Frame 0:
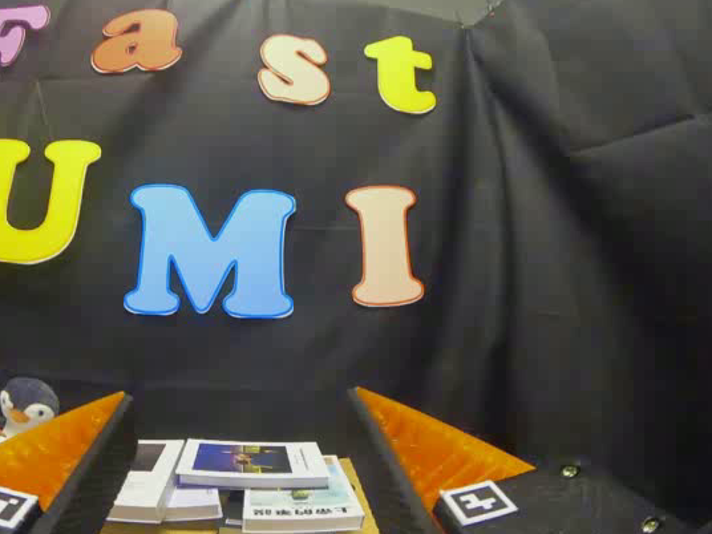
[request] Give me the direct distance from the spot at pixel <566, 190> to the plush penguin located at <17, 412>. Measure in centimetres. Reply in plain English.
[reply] From the spot at pixel <566, 190> to the plush penguin located at <17, 412> it is 114.7 cm.
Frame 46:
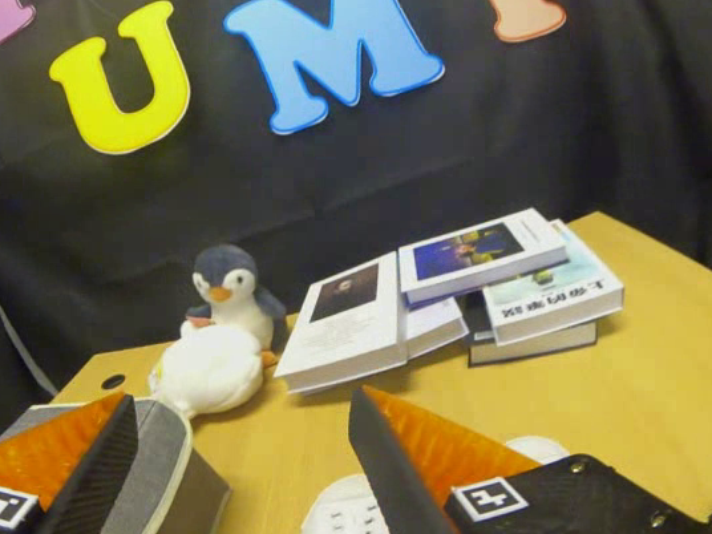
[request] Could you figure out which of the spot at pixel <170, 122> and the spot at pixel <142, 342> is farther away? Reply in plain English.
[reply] When the spot at pixel <170, 122> and the spot at pixel <142, 342> are compared by camera distance, the farther is the spot at pixel <142, 342>.
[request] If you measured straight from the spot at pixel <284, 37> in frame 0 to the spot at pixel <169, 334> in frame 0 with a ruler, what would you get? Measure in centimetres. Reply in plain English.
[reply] The vector from the spot at pixel <284, 37> in frame 0 to the spot at pixel <169, 334> in frame 0 has a length of 89.7 cm.
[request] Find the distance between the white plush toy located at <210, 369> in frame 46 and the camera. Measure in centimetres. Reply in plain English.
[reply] Measured from the camera, the white plush toy located at <210, 369> in frame 46 is 55.4 cm away.
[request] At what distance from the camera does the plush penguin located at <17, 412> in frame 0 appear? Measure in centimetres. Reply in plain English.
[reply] Seen from the camera, the plush penguin located at <17, 412> in frame 0 lies at a depth of 50.4 cm.
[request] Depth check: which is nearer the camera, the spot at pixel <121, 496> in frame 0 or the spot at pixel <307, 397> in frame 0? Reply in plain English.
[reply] Between the spot at pixel <121, 496> in frame 0 and the spot at pixel <307, 397> in frame 0, the one more in the foreground is the spot at pixel <121, 496> in frame 0.
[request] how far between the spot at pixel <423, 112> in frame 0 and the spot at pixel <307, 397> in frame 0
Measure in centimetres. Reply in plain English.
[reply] The Euclidean distance from the spot at pixel <423, 112> in frame 0 to the spot at pixel <307, 397> in frame 0 measures 84.6 cm.
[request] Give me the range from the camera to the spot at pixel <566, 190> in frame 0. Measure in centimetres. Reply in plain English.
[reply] The estimated depth of the spot at pixel <566, 190> in frame 0 from the camera is 87.1 cm.
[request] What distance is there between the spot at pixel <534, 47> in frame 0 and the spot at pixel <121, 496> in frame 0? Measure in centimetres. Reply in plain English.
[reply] The distance from the spot at pixel <534, 47> in frame 0 to the spot at pixel <121, 496> in frame 0 is 132.3 cm.
